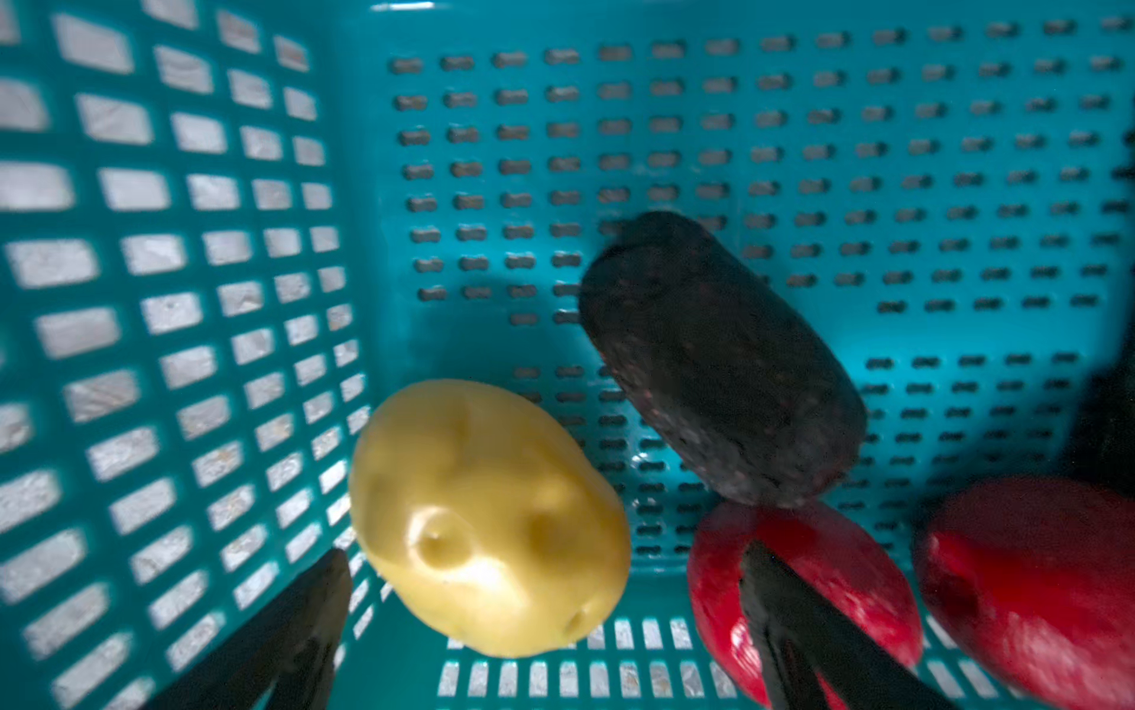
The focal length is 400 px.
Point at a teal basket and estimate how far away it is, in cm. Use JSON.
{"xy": [317, 198], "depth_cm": 11.0}
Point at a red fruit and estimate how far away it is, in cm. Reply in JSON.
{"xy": [810, 536], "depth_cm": 11.7}
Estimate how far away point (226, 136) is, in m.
0.087
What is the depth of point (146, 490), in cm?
7.5
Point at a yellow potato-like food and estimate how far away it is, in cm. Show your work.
Position in the image: (490, 521)
Endpoints: (387, 400), (584, 635)
Size in pixels = √((584 - 387)² + (635 - 400)²) = 307 px
Physical size ≈ 8.3 cm
Depth = focal length · physical size / size in pixels = 400 · 8.3 / 307 = 10.8 cm
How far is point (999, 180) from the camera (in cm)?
11.8
